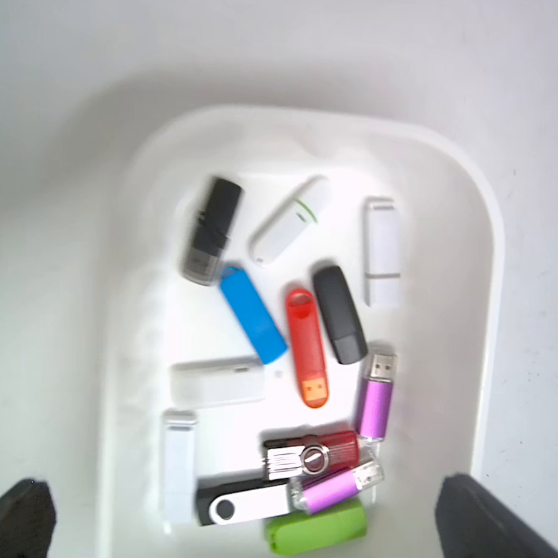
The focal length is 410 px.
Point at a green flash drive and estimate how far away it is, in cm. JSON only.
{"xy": [296, 534], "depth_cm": 23.9}
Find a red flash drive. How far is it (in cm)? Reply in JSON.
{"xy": [299, 302], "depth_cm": 23.4}
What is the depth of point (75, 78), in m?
0.22
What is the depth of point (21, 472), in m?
0.24
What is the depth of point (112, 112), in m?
0.22
